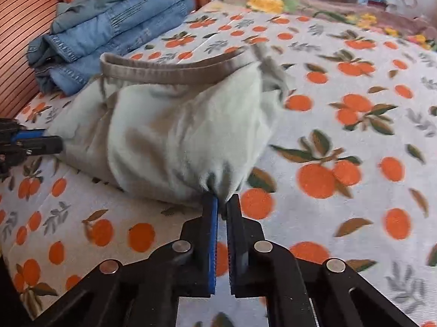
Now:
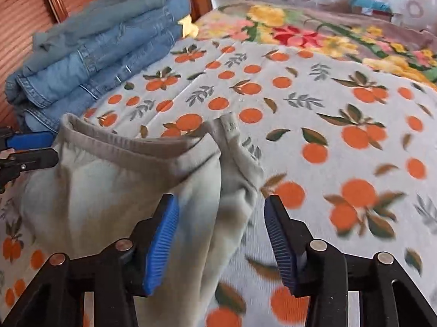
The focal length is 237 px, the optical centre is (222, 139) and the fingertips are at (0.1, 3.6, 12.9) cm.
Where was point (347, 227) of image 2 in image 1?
[351, 124]
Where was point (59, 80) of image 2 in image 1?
[87, 37]
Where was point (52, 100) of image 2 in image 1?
[79, 55]
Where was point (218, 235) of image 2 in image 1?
[259, 120]
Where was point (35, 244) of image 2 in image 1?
[59, 173]
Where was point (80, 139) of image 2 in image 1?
[121, 71]
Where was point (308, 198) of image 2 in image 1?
[316, 104]
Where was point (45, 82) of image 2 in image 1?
[74, 38]
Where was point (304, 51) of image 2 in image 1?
[303, 17]
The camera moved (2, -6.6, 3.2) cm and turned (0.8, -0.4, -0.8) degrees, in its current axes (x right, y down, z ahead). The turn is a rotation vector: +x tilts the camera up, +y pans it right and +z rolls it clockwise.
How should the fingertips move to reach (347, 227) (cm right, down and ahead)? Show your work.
In image 1: (351, 124)
Lens distortion: too large to triangulate
Depth by eye ≈ 13.2 cm
Right of the camera ≈ 8.2 cm
Down from the camera ≈ 5.8 cm
From the fingertips = (right, down, depth) - fingertips = (8.2, 5.8, 13.2) - (0.1, 3.6, 12.9) = (8.1, 2.2, 0.3) cm
Between the fingers? no
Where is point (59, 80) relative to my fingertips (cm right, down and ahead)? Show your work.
In image 1: (87, 37)
Lens distortion: too large to triangulate
Depth by eye ≈ 23.1 cm
Right of the camera ≈ -19.9 cm
Down from the camera ≈ -7.2 cm
From the fingertips = (right, down, depth) - fingertips = (-19.9, -7.2, 23.1) - (0.1, 3.6, 12.9) = (-20.0, -10.8, 10.2) cm
Between the fingers? no
